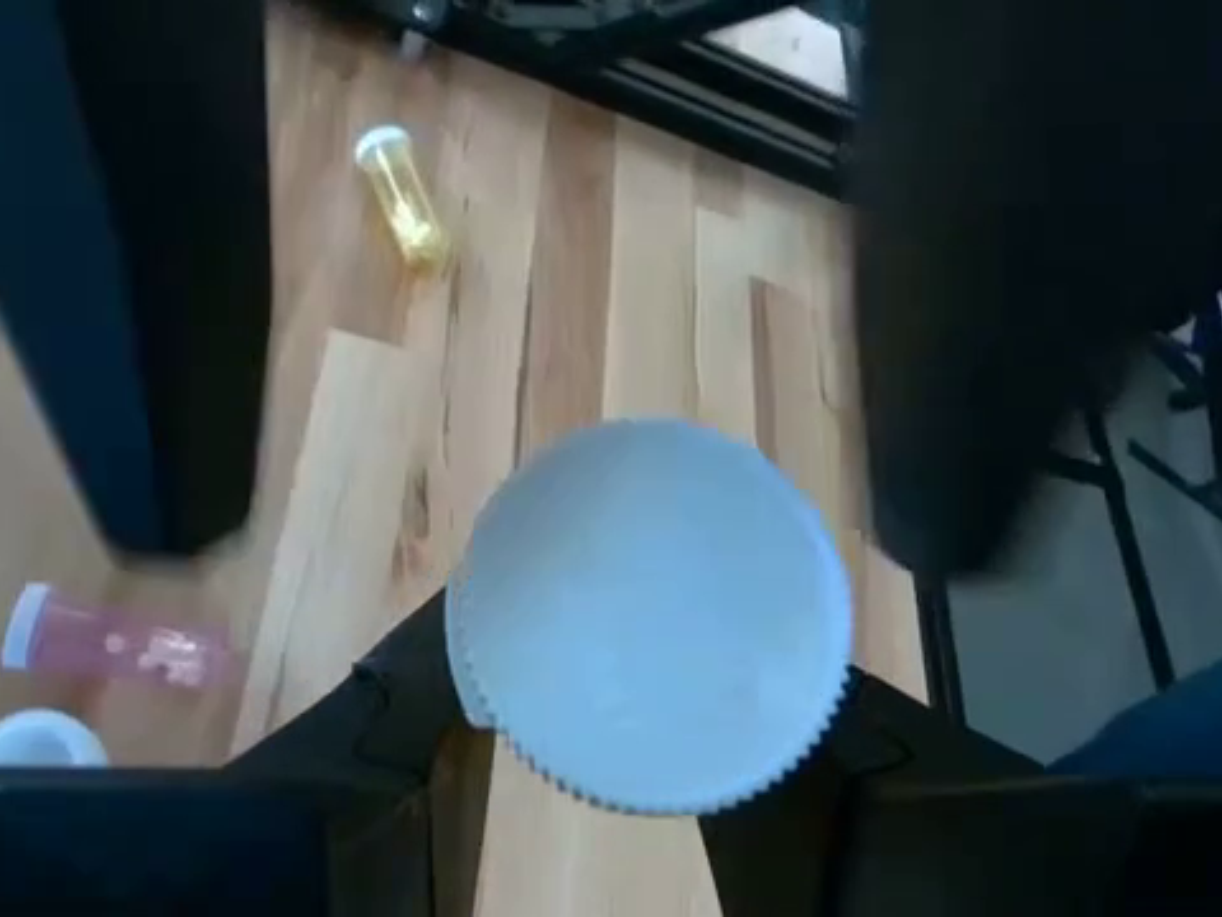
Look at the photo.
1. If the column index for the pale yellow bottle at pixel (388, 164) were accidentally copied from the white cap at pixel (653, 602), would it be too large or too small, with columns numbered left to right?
Too large
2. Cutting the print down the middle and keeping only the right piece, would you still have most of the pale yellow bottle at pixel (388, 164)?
No
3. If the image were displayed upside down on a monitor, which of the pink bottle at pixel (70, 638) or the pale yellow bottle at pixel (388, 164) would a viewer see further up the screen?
The pink bottle
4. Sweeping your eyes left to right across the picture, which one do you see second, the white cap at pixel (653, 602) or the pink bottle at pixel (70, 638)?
The white cap
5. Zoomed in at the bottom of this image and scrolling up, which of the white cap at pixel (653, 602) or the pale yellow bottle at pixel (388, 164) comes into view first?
The white cap
